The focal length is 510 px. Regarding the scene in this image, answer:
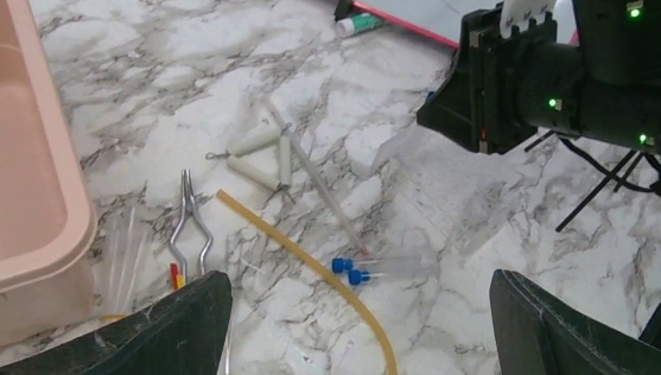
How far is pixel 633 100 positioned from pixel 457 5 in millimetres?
375

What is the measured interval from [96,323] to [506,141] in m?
0.34

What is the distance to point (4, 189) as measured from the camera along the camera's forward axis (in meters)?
0.45

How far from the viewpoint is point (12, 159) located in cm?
46.5

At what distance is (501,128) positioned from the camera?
1.161ft

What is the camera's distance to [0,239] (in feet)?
1.40

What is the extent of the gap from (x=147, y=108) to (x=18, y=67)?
0.350ft

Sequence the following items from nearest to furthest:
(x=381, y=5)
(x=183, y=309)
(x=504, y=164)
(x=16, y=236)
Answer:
1. (x=183, y=309)
2. (x=16, y=236)
3. (x=504, y=164)
4. (x=381, y=5)

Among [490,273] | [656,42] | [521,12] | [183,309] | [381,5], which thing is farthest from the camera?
[381,5]

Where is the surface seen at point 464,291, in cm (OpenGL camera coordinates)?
(12.7, -9.8, -47.1)

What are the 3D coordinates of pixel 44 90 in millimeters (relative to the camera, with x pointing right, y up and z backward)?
(-172, 58, -334)

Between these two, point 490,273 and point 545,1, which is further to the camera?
point 490,273

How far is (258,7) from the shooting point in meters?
0.63

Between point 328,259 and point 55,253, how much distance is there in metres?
0.23

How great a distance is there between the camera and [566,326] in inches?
3.67

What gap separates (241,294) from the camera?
0.43 meters

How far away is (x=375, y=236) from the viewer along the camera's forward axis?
48.7cm

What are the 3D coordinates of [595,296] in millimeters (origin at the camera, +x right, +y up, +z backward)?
(271, -111, -493)

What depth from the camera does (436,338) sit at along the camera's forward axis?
0.44 meters

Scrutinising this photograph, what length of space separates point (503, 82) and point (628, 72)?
0.09 m

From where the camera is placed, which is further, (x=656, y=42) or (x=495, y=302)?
(x=656, y=42)

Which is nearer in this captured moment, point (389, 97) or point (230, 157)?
point (230, 157)

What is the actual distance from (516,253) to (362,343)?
19.2 centimetres
